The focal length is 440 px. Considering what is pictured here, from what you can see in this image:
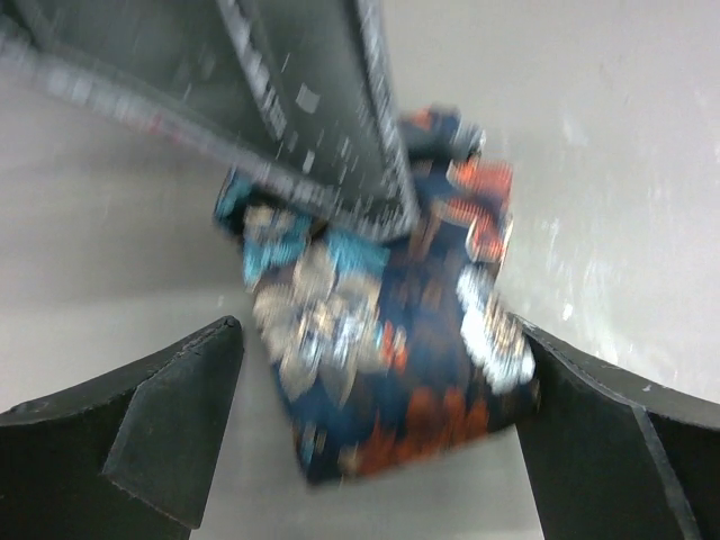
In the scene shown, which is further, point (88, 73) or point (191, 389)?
point (191, 389)

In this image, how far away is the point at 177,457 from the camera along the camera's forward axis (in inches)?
3.98

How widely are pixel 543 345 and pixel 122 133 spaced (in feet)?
0.527

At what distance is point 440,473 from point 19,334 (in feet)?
0.510

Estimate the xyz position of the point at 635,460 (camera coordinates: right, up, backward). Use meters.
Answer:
(0.044, -0.031, -0.071)

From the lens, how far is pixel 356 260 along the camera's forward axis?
98 mm

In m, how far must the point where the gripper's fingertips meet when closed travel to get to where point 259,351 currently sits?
0.039

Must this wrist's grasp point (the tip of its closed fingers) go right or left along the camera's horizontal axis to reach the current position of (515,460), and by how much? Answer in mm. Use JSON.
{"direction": "right", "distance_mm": 49}

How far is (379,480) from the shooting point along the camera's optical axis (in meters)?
0.147

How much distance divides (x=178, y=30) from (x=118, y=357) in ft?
0.390

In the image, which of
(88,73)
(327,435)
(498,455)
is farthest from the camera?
(498,455)

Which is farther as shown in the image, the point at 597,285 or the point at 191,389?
the point at 597,285

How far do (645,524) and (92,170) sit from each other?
0.188 metres

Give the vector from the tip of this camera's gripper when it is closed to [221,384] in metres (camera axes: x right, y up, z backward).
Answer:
(-0.044, -0.014, 0.020)

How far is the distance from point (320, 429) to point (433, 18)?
0.149 meters

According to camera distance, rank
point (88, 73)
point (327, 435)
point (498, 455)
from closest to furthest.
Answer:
point (88, 73), point (327, 435), point (498, 455)

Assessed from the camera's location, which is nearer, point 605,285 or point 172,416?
point 172,416

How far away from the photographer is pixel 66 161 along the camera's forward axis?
161 millimetres

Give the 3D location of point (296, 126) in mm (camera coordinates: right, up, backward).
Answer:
(-14, 29, -89)

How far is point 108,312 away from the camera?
0.508ft

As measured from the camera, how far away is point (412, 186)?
10.3 centimetres

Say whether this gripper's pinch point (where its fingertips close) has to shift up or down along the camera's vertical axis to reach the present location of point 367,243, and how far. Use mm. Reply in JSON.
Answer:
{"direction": "up", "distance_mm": 25}

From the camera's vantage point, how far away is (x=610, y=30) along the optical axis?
0.159m

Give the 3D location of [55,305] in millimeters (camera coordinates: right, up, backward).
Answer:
(-111, -12, -156)

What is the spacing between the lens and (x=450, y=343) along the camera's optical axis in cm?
9.4

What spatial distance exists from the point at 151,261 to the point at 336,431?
0.335 ft

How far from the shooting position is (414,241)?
3.96 inches
